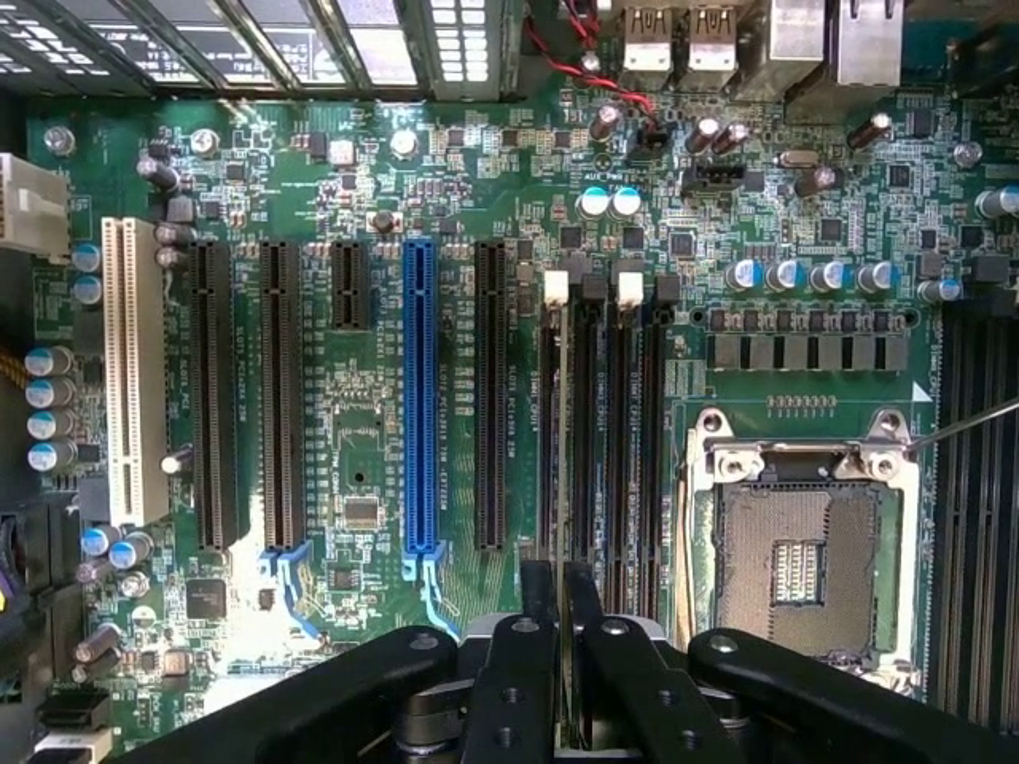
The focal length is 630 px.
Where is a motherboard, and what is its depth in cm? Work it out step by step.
Position in the image: (402, 350)
Opposite edges: (53, 427), (939, 385)
Apparent size = √((939 - 53)² + (427 - 385)²) = 887 px
True size ≈ 26.6 cm
Depth = focal length · true size / apparent size = 630 · 26.6 / 887 = 18.9 cm
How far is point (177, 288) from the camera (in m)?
0.184
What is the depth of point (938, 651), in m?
0.196
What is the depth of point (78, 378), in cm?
18.4
